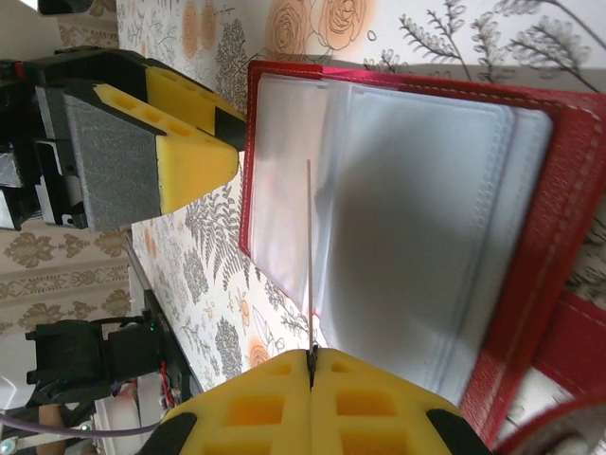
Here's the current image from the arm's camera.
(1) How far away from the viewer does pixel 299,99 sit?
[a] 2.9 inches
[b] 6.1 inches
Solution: [b] 6.1 inches
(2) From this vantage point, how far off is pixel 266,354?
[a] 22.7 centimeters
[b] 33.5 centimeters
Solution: [a] 22.7 centimeters
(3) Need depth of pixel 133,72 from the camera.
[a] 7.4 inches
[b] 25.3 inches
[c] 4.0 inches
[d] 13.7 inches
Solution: [a] 7.4 inches
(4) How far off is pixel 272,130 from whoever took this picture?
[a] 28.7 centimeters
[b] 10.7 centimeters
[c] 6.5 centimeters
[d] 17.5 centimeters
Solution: [d] 17.5 centimeters
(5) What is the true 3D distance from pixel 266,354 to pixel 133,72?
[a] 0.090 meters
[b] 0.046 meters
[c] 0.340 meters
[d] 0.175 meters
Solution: [d] 0.175 meters
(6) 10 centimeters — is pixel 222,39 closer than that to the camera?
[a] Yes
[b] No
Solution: [b] No
